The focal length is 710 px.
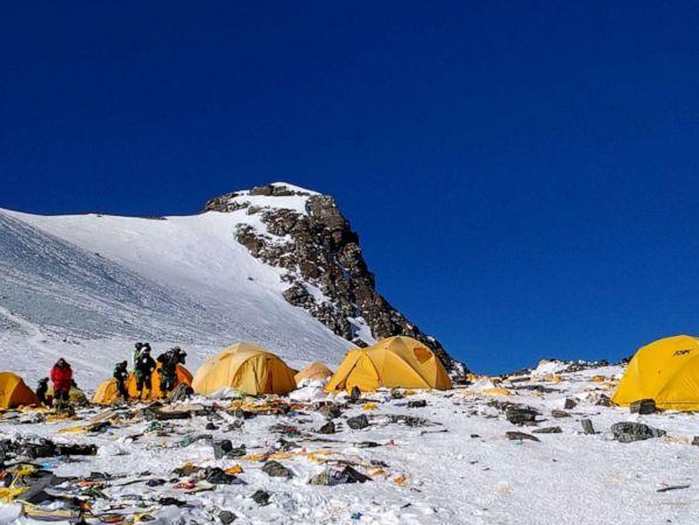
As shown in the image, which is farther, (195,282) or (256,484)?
(195,282)

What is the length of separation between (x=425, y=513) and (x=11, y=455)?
748cm

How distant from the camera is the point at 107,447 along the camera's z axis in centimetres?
1250

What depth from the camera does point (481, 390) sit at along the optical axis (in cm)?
2028

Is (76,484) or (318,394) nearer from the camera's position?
(76,484)

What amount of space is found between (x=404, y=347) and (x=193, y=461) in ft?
39.8

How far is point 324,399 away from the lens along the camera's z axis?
2018cm

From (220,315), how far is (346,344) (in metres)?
17.1

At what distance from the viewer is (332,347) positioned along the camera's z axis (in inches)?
2866

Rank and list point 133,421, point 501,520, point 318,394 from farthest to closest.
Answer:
point 318,394 > point 133,421 > point 501,520

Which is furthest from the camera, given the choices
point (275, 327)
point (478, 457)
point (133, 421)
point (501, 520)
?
point (275, 327)

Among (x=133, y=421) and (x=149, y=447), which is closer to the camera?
(x=149, y=447)

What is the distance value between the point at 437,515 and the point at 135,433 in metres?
7.91

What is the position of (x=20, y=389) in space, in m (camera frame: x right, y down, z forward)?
(-10.75, 4.13, 22.29)

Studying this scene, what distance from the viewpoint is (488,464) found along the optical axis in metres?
11.0

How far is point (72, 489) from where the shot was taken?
9.30 metres

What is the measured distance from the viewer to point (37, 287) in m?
52.4

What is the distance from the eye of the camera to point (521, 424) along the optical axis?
1439cm

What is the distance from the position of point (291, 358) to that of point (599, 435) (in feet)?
143

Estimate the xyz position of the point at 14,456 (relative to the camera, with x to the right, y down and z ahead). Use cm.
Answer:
(-571, 331, 1157)

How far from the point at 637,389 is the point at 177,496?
452 inches

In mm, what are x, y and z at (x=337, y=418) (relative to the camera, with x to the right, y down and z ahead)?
(-289, 3526, 15904)

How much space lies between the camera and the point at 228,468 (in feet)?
34.3
